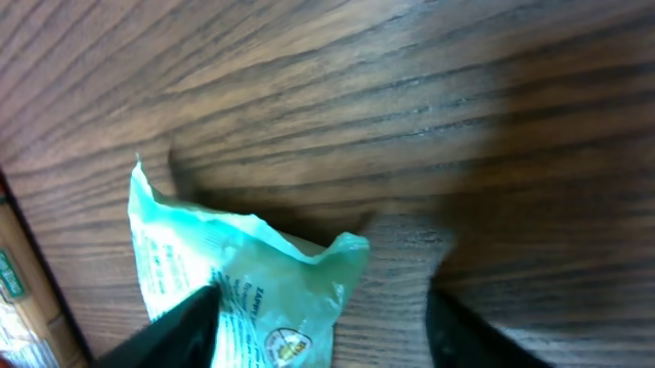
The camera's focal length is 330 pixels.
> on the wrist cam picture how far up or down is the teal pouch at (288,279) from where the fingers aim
1.3 centimeters up
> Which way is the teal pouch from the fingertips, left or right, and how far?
0.9 centimeters to the left
